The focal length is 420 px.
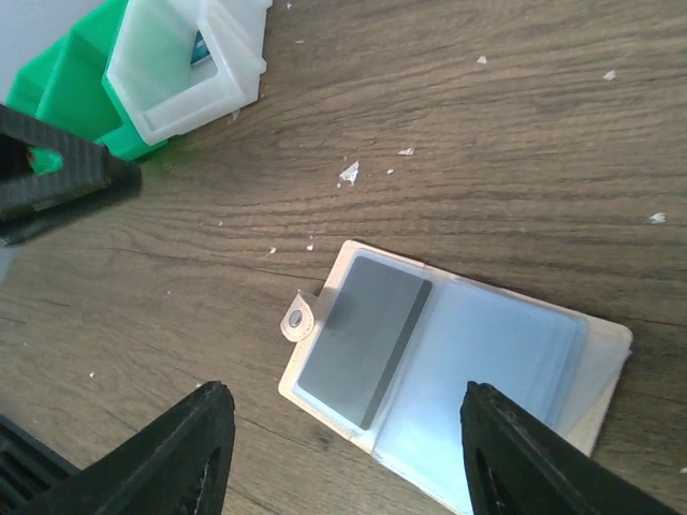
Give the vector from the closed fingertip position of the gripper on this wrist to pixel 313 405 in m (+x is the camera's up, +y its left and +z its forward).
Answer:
(-0.050, 0.017, 0.143)

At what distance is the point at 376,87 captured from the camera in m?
0.307

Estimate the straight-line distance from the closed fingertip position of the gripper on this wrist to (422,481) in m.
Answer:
0.118

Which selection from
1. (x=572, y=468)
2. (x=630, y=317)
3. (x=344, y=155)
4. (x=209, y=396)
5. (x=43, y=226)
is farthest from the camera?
(x=344, y=155)

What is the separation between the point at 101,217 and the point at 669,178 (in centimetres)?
49.0

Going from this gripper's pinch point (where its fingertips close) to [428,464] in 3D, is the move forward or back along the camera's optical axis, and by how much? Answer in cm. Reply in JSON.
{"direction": "forward", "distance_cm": 9.2}

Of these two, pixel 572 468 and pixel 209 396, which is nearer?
pixel 572 468

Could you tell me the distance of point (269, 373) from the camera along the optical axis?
269 mm

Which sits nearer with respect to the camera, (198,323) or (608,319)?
(608,319)

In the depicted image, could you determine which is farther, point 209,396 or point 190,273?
point 190,273

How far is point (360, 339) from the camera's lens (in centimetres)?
23.6

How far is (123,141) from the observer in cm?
40.0

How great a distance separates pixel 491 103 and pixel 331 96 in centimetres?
13.0

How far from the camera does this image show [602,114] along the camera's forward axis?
0.216 metres

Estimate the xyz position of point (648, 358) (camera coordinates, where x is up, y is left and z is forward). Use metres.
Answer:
(-0.042, -0.128, 0.172)

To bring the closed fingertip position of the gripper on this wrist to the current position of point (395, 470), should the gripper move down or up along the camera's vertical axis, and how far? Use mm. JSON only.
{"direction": "down", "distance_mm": 64}

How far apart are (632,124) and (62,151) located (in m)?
0.258

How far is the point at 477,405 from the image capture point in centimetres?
8.7

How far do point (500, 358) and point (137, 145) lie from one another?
372 mm

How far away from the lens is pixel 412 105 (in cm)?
28.3

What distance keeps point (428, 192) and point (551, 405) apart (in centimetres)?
13.3

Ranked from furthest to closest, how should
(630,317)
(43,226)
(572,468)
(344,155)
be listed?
(344,155) → (43,226) → (630,317) → (572,468)

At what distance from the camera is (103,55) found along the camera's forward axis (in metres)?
0.495

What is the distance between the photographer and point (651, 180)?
19.4cm

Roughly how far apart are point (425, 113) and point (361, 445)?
0.207 m

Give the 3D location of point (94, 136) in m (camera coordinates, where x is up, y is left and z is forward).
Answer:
(0.137, 0.279, 0.469)

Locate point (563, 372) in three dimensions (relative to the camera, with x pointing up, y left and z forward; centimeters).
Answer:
(-4.9, -9.5, 17.7)
